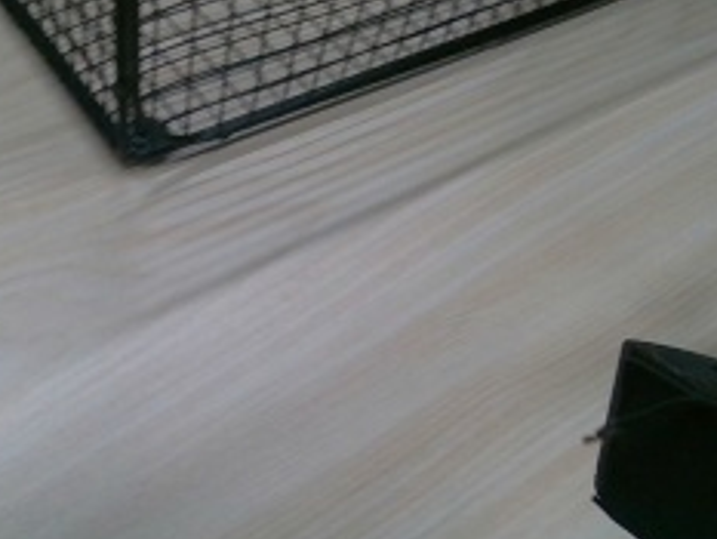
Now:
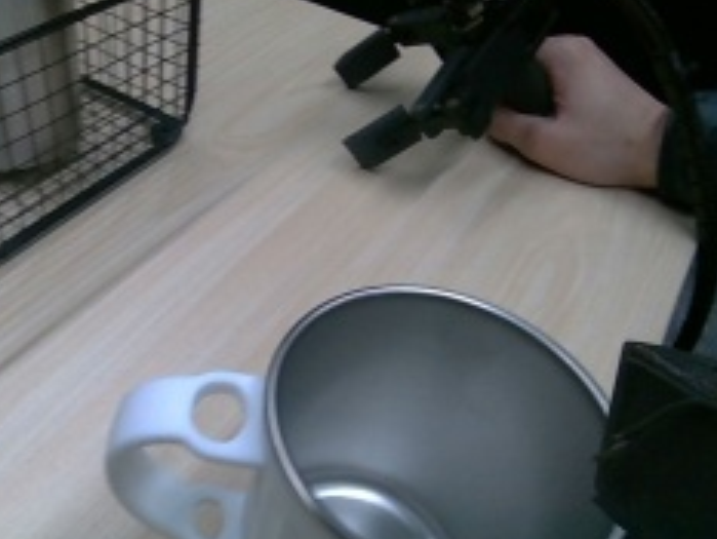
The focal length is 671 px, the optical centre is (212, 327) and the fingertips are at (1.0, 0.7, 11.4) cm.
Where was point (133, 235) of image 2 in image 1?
[638, 55]
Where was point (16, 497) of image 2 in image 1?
[537, 283]
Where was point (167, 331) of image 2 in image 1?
[689, 168]
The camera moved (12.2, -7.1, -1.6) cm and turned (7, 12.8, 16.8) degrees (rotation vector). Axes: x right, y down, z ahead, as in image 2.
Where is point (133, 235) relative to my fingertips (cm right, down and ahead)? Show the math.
Same point in image 1: (638, 55)
Lens distortion: small
With the camera's turn undone = (638, 55) rotated by (-7, -12.8, -16.8) degrees = (370, 90)
Parallax in x = 370 - 133 = 237 px
Pixels from centre = 370 - 212 = 158 px
Depth = (focal length · move right - pixels from centre · move ahead) / parallax = (671 · 12.2 - 158 · (-1.6)) / 237 = (8186.2 - (-252.8)) / 237 = 8439 / 237 = 35.6 cm
Right of the camera = (x - centre x) · depth / focal length = (133 - 212) · 35.6 / 671 = -4.2 cm
Down from the camera = (y - centre y) · depth / focal length = (235 - 327) · 35.6 / 671 = -4.9 cm
Offset = (right, down, depth) - fingertips = (-4.2, -4.9, 35.6) - (1.0, 0.7, 11.4) = (-5.2, -5.6, 24.2) cm
Between the fingers? no
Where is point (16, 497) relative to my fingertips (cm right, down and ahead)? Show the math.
Same point in image 1: (537, 283)
Lens distortion: small
With the camera's turn undone = (537, 283) rotated by (-7, -12.8, -16.8) degrees = (355, 301)
Parallax in x = 355 - 16 = 339 px
Pixels from centre = 355 - 212 = 143 px
Depth = (focal length · move right - pixels from centre · move ahead) / parallax = (671 · 12.2 - 143 · (-1.6)) / 339 = (8186.2 - (-228.8)) / 339 = 8415 / 339 = 24.8 cm
Right of the camera = (x - centre x) · depth / focal length = (16 - 212) · 24.8 / 671 = -7.2 cm
Down from the camera = (y - centre y) · depth / focal length = (497 - 327) · 24.8 / 671 = 6.3 cm
Offset = (right, down, depth) - fingertips = (-7.2, 6.3, 24.8) - (1.0, 0.7, 11.4) = (-8.2, 5.6, 13.4) cm
Between the fingers? no
